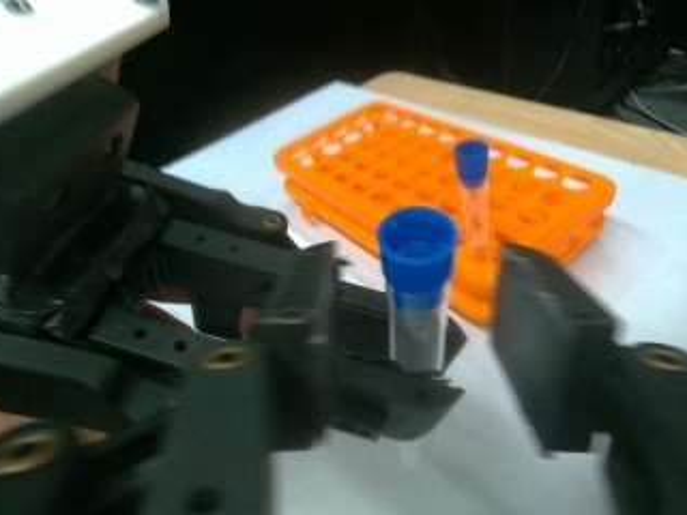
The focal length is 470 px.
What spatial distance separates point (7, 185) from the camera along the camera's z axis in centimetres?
7.2

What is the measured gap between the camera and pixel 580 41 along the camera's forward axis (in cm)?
136.0

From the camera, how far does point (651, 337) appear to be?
247mm

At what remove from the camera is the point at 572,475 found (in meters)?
0.205

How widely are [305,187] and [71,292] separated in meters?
0.284

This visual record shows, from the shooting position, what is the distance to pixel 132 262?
0.112 m

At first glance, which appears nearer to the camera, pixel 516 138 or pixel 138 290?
pixel 138 290

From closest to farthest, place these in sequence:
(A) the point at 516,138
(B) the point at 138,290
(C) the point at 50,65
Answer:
(C) the point at 50,65
(B) the point at 138,290
(A) the point at 516,138

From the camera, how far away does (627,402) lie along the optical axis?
75 mm

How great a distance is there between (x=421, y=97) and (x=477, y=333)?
396mm

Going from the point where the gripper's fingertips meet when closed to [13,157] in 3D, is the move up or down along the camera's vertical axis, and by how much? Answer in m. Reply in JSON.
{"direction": "up", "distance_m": 0.022}

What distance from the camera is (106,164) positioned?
0.305ft

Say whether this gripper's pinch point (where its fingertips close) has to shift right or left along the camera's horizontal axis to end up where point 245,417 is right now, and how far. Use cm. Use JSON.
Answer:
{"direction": "left", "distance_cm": 3.0}

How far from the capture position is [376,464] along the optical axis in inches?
9.06

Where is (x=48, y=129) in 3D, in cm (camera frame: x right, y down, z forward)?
(-4.7, -2.1, 7.8)

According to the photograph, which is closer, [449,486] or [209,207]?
[209,207]

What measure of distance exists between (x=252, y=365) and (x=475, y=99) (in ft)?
1.778

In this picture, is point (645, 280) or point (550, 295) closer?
point (550, 295)

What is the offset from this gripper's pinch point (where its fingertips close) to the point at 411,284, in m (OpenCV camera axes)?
(-0.002, -0.001, -0.017)

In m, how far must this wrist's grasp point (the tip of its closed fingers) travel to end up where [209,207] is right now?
0.065

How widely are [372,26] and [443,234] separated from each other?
1.604 m

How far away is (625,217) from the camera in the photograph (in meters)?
0.321

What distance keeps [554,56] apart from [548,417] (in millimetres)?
1565

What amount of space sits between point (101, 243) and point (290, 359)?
0.162 ft

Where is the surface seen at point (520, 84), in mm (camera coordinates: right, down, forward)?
(578, -563, 1480)

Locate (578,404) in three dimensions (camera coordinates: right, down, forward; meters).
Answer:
(0.047, 0.029, 0.090)

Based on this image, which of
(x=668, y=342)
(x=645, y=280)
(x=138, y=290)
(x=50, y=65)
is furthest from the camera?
(x=645, y=280)
